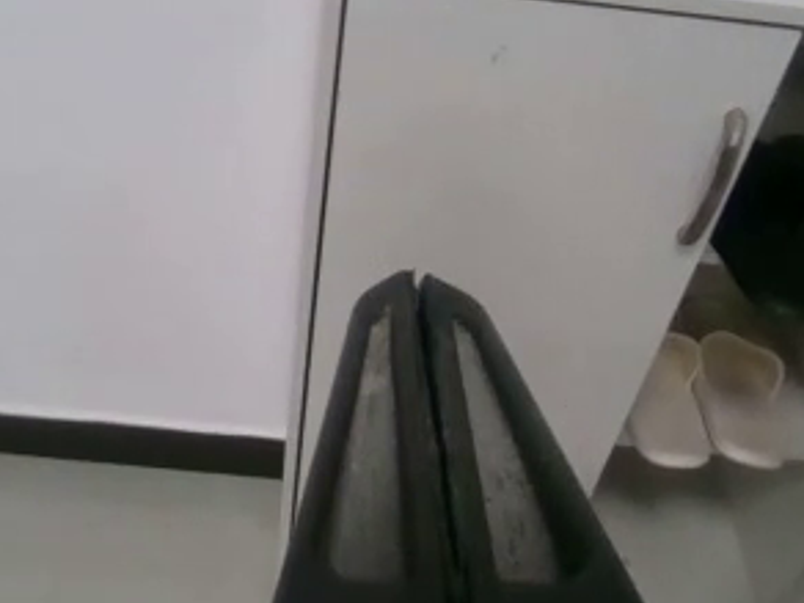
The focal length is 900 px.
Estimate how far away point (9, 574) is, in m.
1.08
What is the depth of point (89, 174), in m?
0.91
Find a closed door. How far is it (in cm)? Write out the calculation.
Location: (527, 196)
Edges: (321, 226), (693, 271)
Size in pixels = √((693 − 321)² + (271 − 226)²) = 375 px
Physical size ≈ 25.0 cm
Depth = focal length × physical size / size in pixels = 900 × 25.0 / 375 = 60.0 cm
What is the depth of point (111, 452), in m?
1.20
